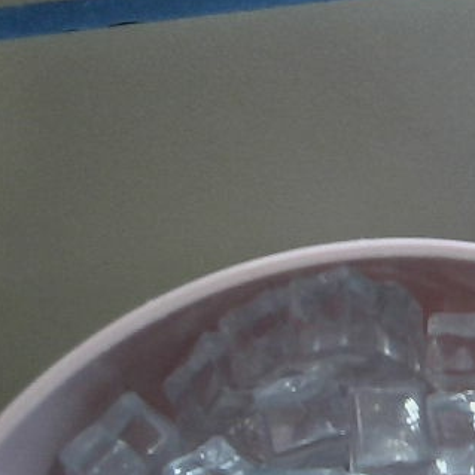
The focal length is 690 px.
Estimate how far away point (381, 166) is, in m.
0.228
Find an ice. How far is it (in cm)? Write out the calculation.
Location: (468, 344)
Edge pixels: (468, 313), (468, 389)
Span in pixels = 389 − 313 = 76 px
Real span ≈ 2.0 cm
Distance from the camera = focal length × real span / span in pixels = 690 × 2.0 / 76 = 18.2 cm
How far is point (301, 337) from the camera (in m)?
0.170
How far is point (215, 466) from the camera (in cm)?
17.9
